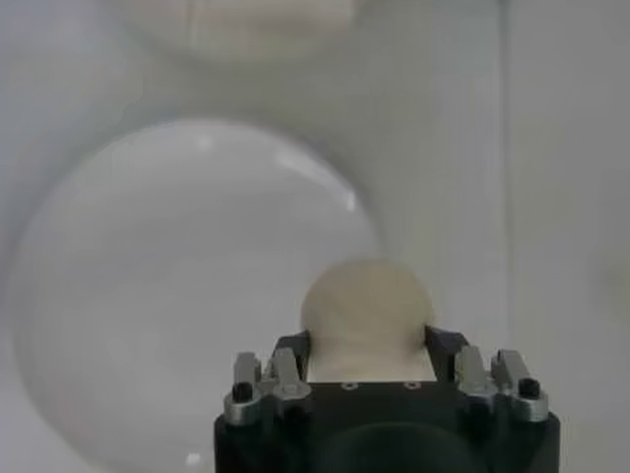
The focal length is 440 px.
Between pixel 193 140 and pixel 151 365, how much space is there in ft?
0.64

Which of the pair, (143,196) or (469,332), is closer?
(143,196)

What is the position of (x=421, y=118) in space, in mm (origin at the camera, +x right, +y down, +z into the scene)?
(117, -128, 466)

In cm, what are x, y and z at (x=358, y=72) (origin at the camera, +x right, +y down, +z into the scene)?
(4.6, -16.9, 44.6)

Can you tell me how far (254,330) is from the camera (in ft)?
1.32

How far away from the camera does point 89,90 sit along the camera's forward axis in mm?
374

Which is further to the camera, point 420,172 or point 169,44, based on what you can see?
point 420,172

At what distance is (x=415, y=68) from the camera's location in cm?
46.6

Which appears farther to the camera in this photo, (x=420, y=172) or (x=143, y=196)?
(x=420, y=172)

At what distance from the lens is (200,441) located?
38.5cm

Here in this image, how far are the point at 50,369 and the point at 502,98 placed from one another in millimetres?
525

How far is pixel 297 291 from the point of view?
416 millimetres

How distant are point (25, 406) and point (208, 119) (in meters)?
0.27

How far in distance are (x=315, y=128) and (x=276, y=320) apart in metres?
0.19

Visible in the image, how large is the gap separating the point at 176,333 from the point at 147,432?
0.277 ft

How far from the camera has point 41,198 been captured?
362 mm

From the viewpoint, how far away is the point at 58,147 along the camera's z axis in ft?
1.20

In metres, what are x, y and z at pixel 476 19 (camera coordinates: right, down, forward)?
(0.187, -0.252, 0.491)

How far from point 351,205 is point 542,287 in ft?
0.76

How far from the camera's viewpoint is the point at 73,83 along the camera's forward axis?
37.1 centimetres

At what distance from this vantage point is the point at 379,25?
1.490 ft
